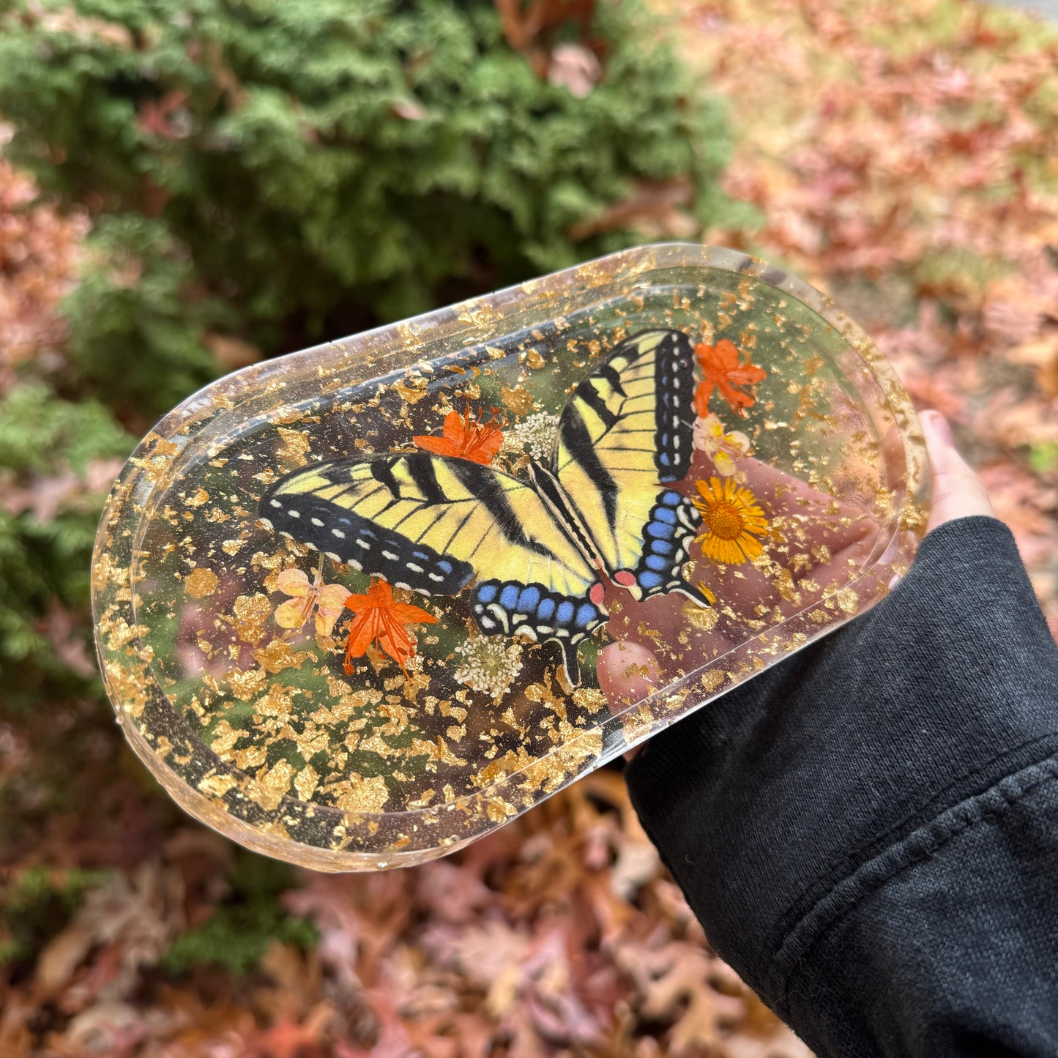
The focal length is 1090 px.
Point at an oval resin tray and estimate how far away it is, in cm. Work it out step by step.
Location: (492, 549)
Edge pixels: (111, 695), (898, 384)
Size in the image = √((898 - 111)² + (695 - 384)²) = 846 px
True size ≈ 18.0 cm
Depth = focal length · true size / size in the image = 1090 · 18.0 / 846 = 23.2 cm
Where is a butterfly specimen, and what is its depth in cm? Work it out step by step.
Location: (525, 516)
Edge pixels: (268, 526), (690, 466)
Size in the image = √((690 - 268)² + (526 - 466)²) = 426 px
True size ≈ 9.1 cm
Depth = focal length · true size / size in the image = 1090 · 9.1 / 426 = 23.3 cm
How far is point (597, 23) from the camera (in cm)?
32.1
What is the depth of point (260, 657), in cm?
22.5
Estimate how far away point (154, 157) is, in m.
0.30
